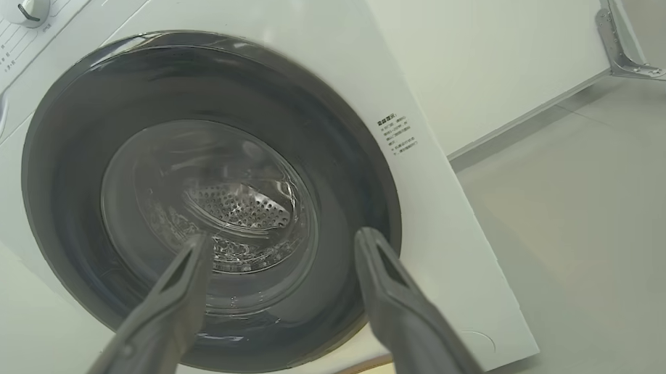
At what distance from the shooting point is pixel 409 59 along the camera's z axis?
1003mm

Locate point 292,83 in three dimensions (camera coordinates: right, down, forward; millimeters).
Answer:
(-40, -100, 351)

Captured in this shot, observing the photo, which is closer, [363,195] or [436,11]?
[363,195]

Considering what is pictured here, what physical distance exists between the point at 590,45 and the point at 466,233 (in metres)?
0.875

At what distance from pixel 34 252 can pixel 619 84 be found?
142.5 centimetres

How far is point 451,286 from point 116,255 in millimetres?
465

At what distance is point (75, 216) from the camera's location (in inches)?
17.00

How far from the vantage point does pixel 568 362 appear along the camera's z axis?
22.46 inches

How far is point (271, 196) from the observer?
484 millimetres

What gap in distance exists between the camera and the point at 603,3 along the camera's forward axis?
1000 millimetres

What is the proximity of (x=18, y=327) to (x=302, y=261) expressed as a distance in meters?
1.099

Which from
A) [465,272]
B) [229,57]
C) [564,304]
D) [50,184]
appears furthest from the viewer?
[564,304]

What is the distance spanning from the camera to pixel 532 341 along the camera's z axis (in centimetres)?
56.1

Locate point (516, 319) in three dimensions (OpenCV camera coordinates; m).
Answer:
(0.256, 0.186, 0.540)

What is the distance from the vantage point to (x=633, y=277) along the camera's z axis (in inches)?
24.82

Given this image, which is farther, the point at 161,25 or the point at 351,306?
the point at 351,306

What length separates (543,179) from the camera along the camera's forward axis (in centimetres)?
94.4

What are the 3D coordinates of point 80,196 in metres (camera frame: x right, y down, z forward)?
(-0.322, 0.011, 0.425)

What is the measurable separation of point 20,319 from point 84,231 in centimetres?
92.8

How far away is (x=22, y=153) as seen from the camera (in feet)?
1.245

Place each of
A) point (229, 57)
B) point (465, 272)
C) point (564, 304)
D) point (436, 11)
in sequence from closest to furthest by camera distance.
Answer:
1. point (229, 57)
2. point (465, 272)
3. point (564, 304)
4. point (436, 11)

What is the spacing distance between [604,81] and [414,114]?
3.434 feet
